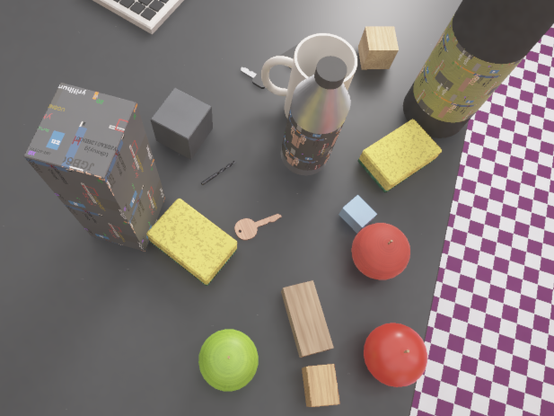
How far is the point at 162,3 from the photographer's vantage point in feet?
2.239

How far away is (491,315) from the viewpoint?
61.12 inches

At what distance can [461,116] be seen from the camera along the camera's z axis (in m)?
0.614

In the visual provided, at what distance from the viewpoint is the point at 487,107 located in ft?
6.052

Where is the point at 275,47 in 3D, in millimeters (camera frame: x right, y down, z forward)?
(-3, -231, 693)

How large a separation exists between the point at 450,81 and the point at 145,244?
400 millimetres

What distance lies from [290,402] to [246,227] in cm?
20.4

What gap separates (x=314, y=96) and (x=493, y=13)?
18.3 cm

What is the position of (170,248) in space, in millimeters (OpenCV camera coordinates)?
(-122, 46, 539)

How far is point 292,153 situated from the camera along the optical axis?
58.5 cm

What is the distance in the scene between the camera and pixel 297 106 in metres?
0.511

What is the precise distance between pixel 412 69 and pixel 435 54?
131 mm

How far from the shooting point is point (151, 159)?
0.489 m

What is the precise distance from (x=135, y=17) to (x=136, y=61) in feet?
0.217

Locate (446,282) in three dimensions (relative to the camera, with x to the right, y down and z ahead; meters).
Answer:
(0.543, 0.240, 1.578)

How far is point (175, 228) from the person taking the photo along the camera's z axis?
0.548 m

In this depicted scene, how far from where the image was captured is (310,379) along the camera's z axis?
1.640 ft
